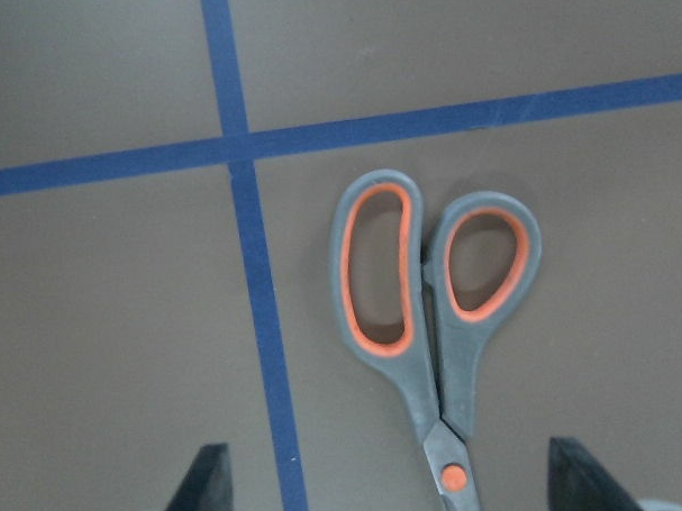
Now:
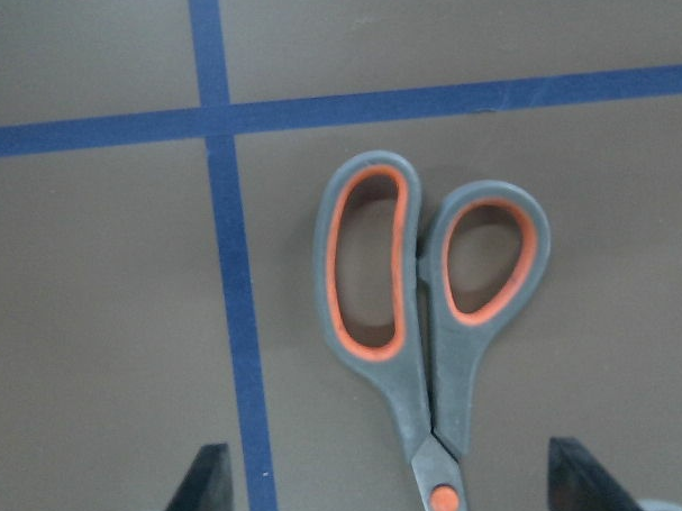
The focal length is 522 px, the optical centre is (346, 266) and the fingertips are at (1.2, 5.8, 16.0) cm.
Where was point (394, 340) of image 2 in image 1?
[404, 338]
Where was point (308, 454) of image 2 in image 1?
[331, 440]
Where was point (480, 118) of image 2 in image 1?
[474, 135]
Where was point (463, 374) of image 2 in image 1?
[466, 365]
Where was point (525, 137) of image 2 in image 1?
[515, 150]
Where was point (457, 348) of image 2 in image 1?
[460, 343]
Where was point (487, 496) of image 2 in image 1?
[492, 473]
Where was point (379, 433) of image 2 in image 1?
[393, 420]
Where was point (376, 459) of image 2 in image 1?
[392, 444]
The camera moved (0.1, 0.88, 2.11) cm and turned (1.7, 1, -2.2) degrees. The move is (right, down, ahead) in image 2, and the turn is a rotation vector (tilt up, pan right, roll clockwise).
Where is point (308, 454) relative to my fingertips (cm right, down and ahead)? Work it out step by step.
Same point in image 1: (331, 440)
Lens distortion: small
Corrected for the turn = (331, 440) rotated by (-1.7, -1, 2.2) degrees = (315, 457)
Parallax in x = 315 − 308 = 7 px, too small to triangulate
Depth ≈ 18.8 cm
Right of the camera = (x − centre x) × depth / focal length = (308 − 346) × 18.8 / 522 = -1.4 cm
Down from the camera = (y − centre y) × depth / focal length = (454 − 266) × 18.8 / 522 = 6.8 cm
From the fingertips = (right, down, depth) − fingertips = (-1.4, 6.8, 18.8) − (1.2, 5.8, 16.0) = (-2.6, 1.0, 2.8) cm
Between the fingers? no
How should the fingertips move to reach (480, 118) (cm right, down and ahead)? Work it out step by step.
Same point in image 1: (474, 135)
Lens distortion: small
Corrected for the turn = (474, 135) rotated by (-1.7, -1, 2.2) degrees = (468, 157)
Parallax in y = 157 − 118 = 39 px
Pixels from centre = 157 − 266 = -109 px
Depth = (focal length × move down − pixels from centre × move ahead) / parallax = (522 × 0.88 − (-109) × 2.11) / 39 = (459.36 − (-229.99)) / 39 = 689.35 / 39 = 17.7 cm
Right of the camera = (x − centre x) × depth / focal length = (480 − 346) × 17.7 / 522 = 4.5 cm
Down from the camera = (y − centre y) × depth / focal length = (118 − 266) × 17.7 / 522 = -5.0 cm
From the fingertips = (right, down, depth) − fingertips = (4.5, -5.0, 17.7) − (1.2, 5.8, 16.0) = (3.3, -10.8, 1.7) cm
Between the fingers? no
